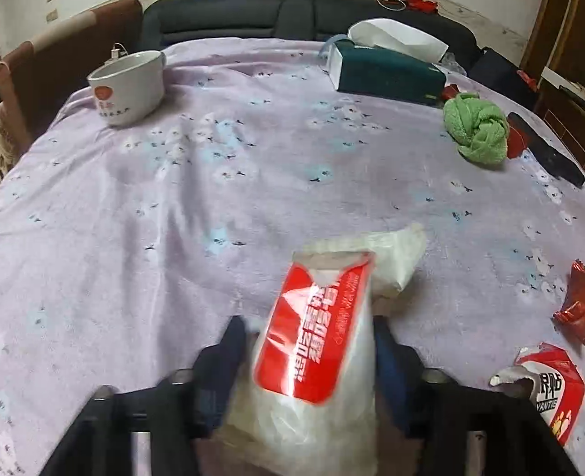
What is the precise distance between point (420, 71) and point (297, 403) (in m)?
0.361

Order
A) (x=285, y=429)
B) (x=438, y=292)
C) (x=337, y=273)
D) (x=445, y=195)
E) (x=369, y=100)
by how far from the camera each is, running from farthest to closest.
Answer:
(x=369, y=100)
(x=445, y=195)
(x=438, y=292)
(x=337, y=273)
(x=285, y=429)

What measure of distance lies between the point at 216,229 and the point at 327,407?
0.120m

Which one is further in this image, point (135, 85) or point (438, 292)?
point (135, 85)

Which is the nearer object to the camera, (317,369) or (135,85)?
(317,369)

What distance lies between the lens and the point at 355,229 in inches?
6.79

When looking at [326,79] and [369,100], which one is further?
[326,79]

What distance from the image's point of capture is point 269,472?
0.087 m

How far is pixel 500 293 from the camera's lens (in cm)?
14.8

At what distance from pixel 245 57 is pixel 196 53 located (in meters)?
0.090

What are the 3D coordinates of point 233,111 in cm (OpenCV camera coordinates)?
(-6.0, -12.6, 25.6)

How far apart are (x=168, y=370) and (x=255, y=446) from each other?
56 mm

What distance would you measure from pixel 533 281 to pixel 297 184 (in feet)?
0.652

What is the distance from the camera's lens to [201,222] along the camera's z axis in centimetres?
16.7

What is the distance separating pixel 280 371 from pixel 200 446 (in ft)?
0.183

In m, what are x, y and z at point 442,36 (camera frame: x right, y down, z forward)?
(0.699, -0.983, 0.938)

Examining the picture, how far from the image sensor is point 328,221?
0.573ft

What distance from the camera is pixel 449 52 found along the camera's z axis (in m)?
0.936

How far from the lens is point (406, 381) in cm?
6.9

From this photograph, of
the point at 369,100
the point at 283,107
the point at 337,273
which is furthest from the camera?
the point at 369,100

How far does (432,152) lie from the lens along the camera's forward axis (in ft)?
0.787

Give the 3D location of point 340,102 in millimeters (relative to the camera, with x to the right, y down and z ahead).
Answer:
(51, -152, 284)

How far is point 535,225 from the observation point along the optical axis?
194 millimetres
